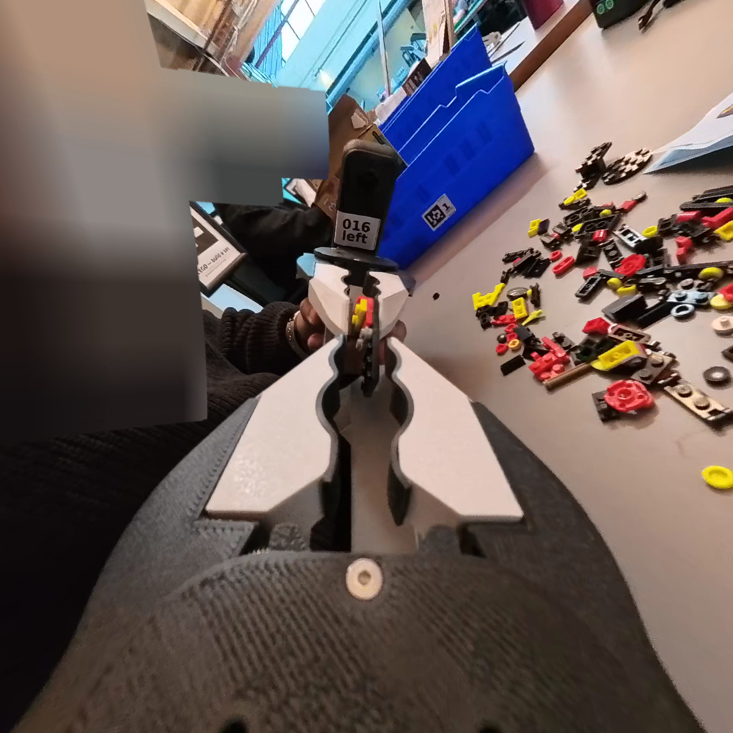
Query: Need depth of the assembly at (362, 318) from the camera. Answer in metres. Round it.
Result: approx. 0.16 m
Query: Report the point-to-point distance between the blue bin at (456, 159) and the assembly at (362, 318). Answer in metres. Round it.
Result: approx. 0.35 m
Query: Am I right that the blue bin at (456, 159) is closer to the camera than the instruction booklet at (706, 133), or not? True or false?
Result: false
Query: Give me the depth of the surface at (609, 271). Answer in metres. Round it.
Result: approx. 0.20 m
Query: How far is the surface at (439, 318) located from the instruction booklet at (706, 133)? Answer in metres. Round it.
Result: approx. 0.21 m
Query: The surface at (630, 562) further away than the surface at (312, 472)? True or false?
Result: true
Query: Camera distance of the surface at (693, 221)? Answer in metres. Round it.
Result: approx. 0.17 m
